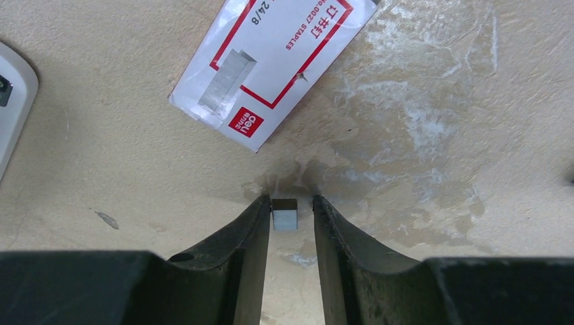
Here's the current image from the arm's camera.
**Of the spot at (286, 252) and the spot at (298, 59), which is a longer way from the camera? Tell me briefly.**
The spot at (286, 252), by depth.

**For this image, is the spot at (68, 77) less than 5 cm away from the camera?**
No

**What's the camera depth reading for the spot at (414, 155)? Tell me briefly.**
Somewhere near 13.5 cm.

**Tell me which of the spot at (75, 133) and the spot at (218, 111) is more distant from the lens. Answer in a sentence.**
The spot at (75, 133) is the more distant one.

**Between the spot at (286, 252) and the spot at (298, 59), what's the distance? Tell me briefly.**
~11.4 cm

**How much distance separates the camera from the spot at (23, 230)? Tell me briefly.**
Approximately 16.3 cm.

